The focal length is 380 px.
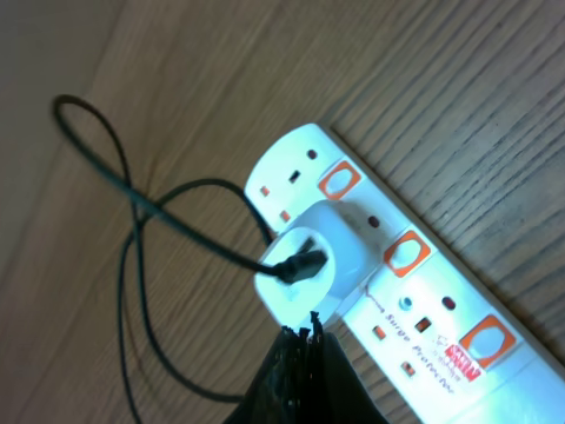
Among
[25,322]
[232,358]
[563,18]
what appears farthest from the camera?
[25,322]

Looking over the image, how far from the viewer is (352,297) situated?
20.5 centimetres

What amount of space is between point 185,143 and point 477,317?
0.259m

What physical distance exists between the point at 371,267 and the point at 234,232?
0.143 meters

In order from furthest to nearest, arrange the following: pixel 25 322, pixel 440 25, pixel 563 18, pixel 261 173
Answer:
pixel 25 322 > pixel 261 173 > pixel 440 25 > pixel 563 18

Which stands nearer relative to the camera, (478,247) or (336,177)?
(478,247)

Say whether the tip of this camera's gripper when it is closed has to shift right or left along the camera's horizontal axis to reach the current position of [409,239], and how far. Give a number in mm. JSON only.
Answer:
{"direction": "right", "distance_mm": 57}

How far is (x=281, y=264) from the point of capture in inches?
6.54

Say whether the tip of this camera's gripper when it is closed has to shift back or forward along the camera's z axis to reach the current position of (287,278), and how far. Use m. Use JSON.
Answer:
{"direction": "forward", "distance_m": 0.072}

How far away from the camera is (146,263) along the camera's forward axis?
1.204 feet

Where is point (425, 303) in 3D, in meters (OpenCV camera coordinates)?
(0.071, 0.045, 0.184)

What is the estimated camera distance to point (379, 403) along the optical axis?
22.9 centimetres

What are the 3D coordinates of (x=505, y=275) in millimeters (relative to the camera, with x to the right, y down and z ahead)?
(113, 32, 183)

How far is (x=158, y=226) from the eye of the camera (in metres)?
0.356

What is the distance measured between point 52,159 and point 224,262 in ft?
0.985

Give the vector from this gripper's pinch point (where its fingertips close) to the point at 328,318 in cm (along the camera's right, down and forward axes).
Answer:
(1.7, 2.3, 11.0)

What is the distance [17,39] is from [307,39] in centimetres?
28.2

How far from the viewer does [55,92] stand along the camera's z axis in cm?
41.9

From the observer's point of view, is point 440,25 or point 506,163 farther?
point 440,25

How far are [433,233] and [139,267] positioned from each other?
275 millimetres

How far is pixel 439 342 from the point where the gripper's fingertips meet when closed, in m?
0.113

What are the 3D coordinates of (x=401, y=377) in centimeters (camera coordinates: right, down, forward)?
(6.2, 8.6, 19.3)

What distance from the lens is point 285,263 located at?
16.7 cm

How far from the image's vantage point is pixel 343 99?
239mm

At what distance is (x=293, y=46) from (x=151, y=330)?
0.906ft

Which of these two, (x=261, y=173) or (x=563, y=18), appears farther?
(x=261, y=173)

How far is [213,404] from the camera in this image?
0.315 meters
